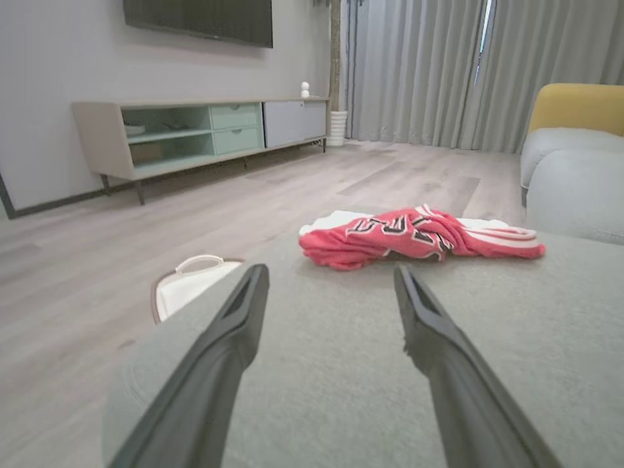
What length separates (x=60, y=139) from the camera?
167.1 centimetres

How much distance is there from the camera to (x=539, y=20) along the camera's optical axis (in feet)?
9.250

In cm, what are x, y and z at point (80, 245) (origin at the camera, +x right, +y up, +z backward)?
(-93.8, -4.7, -131.8)

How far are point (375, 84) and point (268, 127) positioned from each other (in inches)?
79.46

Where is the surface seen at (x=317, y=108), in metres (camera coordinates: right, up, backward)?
(0.054, 1.129, -2.910)

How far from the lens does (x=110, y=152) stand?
1.649m

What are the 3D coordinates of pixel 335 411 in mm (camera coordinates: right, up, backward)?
(16, -122, -212)

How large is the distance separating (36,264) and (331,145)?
9.208 feet

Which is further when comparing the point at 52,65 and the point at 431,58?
the point at 431,58

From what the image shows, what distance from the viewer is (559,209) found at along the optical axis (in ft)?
2.447

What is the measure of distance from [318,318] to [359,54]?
414.9cm

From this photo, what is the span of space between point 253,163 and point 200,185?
72.6cm

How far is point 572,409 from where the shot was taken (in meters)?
0.189

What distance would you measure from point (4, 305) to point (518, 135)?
400.9 centimetres

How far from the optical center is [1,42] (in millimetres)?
1392

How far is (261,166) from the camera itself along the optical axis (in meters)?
2.634

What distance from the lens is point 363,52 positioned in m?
3.734

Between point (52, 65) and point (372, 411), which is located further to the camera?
point (52, 65)

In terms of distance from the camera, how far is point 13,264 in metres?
1.174

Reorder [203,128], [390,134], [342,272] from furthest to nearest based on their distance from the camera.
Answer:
[390,134] → [203,128] → [342,272]

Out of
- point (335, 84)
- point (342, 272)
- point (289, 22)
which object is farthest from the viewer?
point (335, 84)

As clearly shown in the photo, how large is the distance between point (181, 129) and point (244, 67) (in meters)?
0.940

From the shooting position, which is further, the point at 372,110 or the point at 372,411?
the point at 372,110
